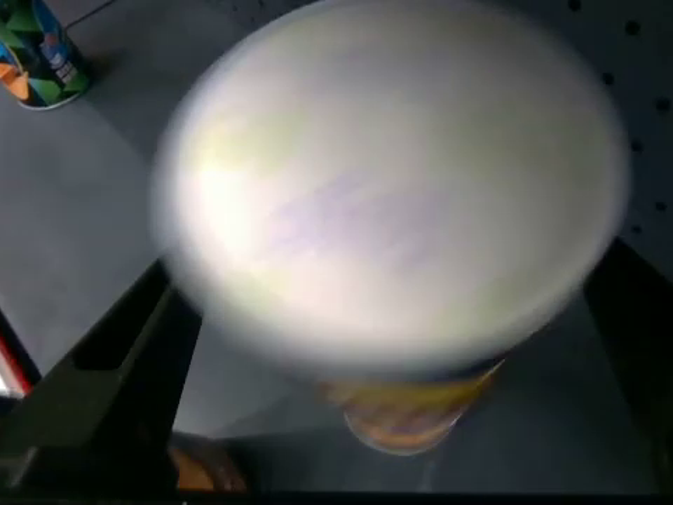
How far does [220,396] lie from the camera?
0.264 metres

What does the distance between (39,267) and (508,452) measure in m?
0.315

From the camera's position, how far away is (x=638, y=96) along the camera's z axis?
0.629 ft

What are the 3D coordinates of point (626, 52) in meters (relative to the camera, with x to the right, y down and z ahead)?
(0.118, -0.082, 0.184)

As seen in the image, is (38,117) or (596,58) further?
(38,117)

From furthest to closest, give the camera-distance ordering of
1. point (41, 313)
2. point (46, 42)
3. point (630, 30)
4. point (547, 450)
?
point (46, 42) → point (41, 313) → point (547, 450) → point (630, 30)

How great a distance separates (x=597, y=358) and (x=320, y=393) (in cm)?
15.4

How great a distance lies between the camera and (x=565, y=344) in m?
0.253

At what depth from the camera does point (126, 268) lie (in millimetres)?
315

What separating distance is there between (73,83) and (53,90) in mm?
16

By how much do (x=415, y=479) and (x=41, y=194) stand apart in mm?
330

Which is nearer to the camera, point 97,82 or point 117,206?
point 117,206

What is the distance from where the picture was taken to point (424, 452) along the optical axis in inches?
9.28

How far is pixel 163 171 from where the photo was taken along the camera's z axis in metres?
0.355

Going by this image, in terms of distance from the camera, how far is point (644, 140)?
0.666 feet

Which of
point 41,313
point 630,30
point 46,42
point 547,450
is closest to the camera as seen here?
point 630,30

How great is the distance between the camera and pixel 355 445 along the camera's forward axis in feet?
0.794

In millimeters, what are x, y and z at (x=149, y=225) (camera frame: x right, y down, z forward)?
(-131, -19, 332)

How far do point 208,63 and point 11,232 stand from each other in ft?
0.675

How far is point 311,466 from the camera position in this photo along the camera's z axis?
239 mm

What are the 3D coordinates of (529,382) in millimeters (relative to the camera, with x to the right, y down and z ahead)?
(104, 70, 246)

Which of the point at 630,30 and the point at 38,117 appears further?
the point at 38,117

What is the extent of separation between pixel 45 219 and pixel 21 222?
1.7 centimetres
